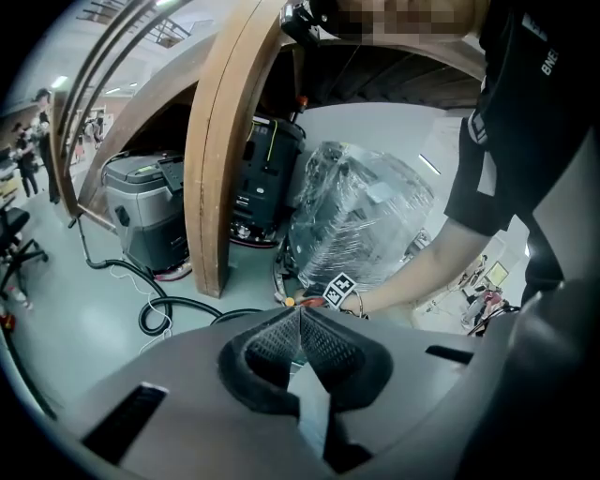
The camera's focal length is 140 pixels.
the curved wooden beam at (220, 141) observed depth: 34 cm
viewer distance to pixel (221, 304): 81 cm
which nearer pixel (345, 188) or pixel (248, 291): pixel (345, 188)
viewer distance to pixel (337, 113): 134 cm
